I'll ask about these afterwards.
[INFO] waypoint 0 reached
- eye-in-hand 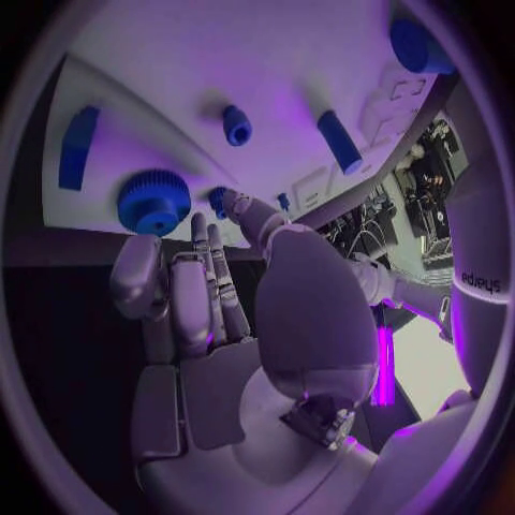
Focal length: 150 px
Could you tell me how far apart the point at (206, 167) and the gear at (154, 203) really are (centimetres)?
5cm.

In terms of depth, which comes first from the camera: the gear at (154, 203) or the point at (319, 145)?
The gear at (154, 203).

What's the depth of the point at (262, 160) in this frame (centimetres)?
11cm.

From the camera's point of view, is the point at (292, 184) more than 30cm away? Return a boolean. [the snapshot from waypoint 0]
False

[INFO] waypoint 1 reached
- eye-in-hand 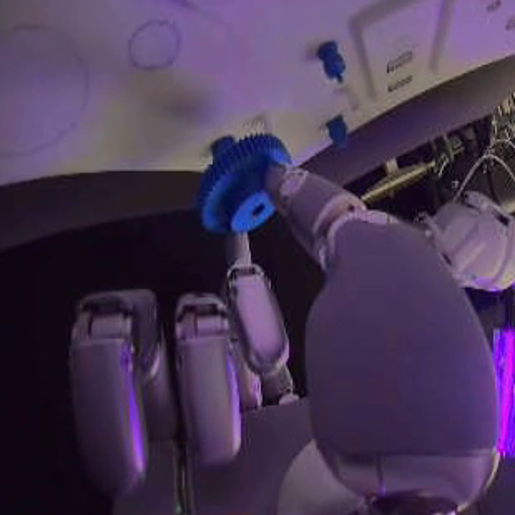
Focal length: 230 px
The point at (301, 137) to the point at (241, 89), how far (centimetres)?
12cm.

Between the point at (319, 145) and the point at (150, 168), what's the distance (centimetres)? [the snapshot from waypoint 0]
14cm.

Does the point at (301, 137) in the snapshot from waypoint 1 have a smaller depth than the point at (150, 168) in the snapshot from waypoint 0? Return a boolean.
False

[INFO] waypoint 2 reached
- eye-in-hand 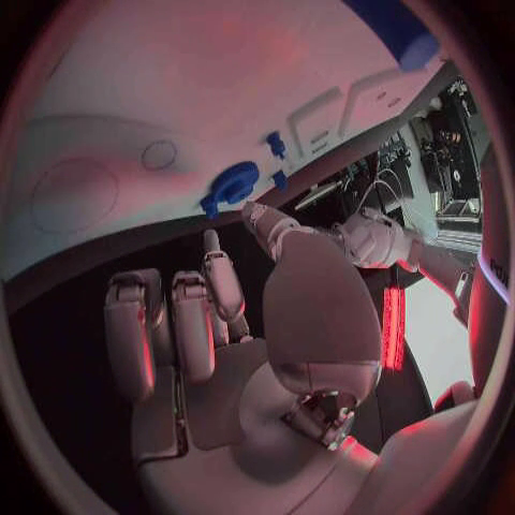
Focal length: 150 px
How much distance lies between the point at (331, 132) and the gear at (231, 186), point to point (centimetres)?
14cm.

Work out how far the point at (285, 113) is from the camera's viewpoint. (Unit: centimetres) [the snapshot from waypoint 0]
7cm.

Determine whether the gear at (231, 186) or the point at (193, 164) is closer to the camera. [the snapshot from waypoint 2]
The point at (193, 164).

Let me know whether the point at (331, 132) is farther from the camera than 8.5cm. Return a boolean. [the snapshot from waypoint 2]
True

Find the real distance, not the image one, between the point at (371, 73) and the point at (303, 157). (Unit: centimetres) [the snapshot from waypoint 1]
15cm.

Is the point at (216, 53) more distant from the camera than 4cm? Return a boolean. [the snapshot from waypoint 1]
True

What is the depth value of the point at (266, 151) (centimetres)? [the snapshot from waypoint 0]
10cm.

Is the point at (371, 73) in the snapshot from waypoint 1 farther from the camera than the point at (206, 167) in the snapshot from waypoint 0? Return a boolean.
True

